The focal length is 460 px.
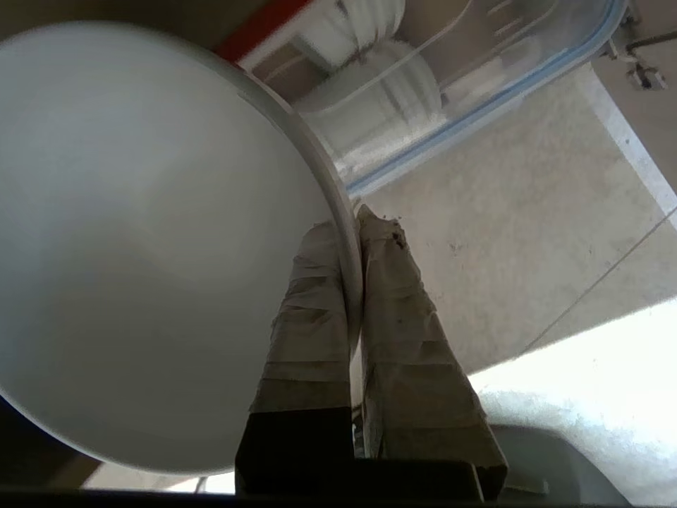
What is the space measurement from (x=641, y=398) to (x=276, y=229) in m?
0.750

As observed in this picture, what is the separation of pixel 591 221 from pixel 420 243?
22.8cm

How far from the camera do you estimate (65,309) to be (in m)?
0.144

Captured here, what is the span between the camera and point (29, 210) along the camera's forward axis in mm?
134

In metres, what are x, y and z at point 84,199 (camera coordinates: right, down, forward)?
(-0.083, -0.018, 0.143)

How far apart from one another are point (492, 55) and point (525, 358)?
20.22 inches

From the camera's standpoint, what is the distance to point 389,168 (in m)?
0.361

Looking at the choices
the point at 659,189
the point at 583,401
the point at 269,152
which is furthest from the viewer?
the point at 583,401

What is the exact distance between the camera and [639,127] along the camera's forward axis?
506mm

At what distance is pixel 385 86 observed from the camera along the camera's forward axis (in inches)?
14.13

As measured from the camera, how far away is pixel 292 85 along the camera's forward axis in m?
0.373

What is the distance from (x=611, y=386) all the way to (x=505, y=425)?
0.167m

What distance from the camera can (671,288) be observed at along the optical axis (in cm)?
63.2

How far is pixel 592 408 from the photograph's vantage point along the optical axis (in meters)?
0.708

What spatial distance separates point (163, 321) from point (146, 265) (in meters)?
0.020

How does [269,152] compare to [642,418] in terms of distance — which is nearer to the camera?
[269,152]

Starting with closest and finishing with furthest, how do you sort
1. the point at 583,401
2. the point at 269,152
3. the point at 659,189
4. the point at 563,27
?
the point at 269,152 → the point at 563,27 → the point at 659,189 → the point at 583,401

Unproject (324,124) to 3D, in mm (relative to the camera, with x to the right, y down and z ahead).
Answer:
(-12, -105, 371)

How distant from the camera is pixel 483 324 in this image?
0.703 m

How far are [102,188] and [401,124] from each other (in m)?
0.257

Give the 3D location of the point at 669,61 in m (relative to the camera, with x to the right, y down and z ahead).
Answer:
(0.251, -0.146, 0.357)

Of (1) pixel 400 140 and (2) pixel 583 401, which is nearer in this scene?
(1) pixel 400 140

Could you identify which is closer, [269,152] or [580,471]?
[269,152]
